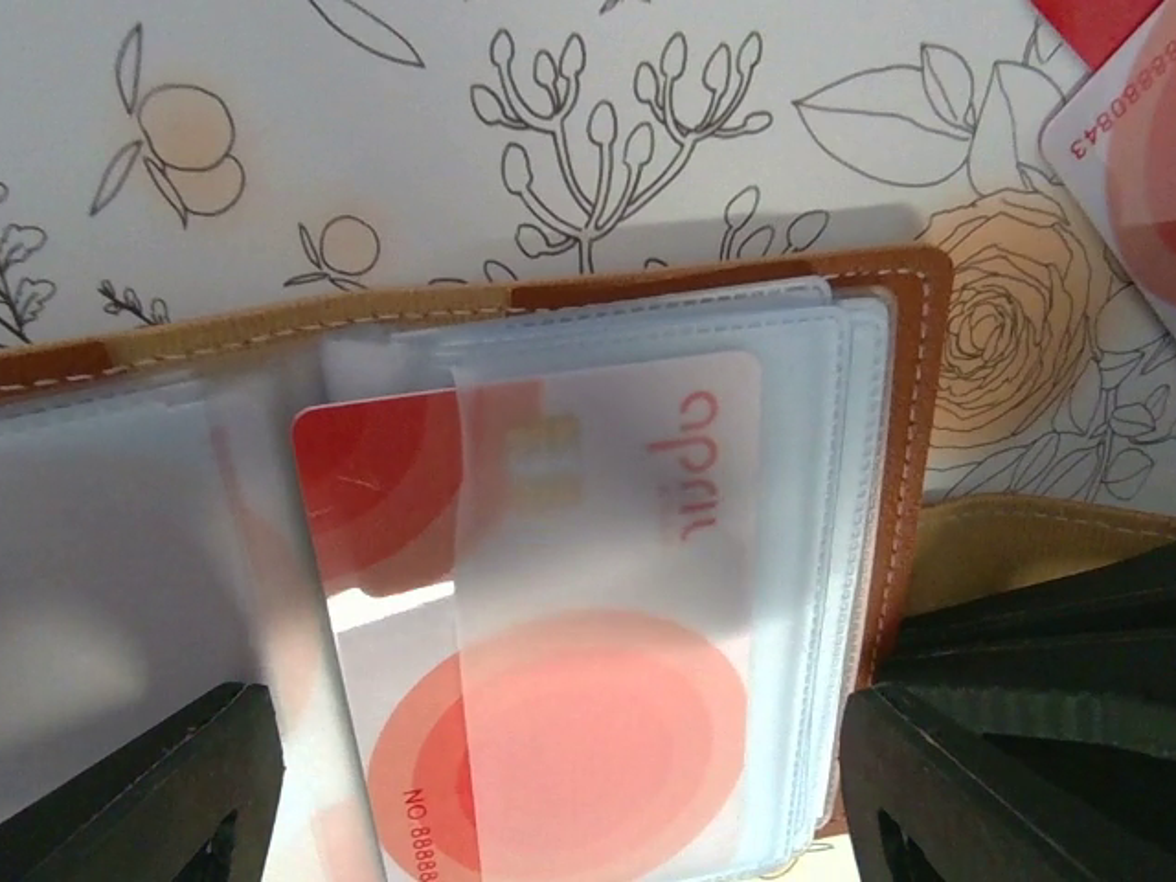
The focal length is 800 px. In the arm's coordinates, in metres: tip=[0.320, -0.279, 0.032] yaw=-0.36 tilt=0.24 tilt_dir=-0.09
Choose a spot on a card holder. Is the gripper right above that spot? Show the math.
Card holder: pixel (239, 357)
Spot straight below the gripper: (549, 682)
Gap right in the image: about -0.033 m
Gap up in the image: about 0.044 m
Image right, in the arm's axes = (cos(yaw), sin(yaw)) = (cos(-0.36), sin(-0.36)) = (0.936, -0.352)
Image up, in the arm's axes = (-sin(yaw), cos(yaw)) = (0.352, 0.936)
Move = gap right * image right + gap up * image up = -0.033 * (0.936, -0.352) + 0.044 * (0.352, 0.936) = (-0.015, 0.053) m
Goal = tip + move = (0.320, -0.279) + (-0.015, 0.053) = (0.305, -0.226) m
Length of the move = sqrt((-0.015)^2 + 0.053^2) = 0.055 m
Lined up (within 0.02 m)? 0.055 >= 0.02, so no
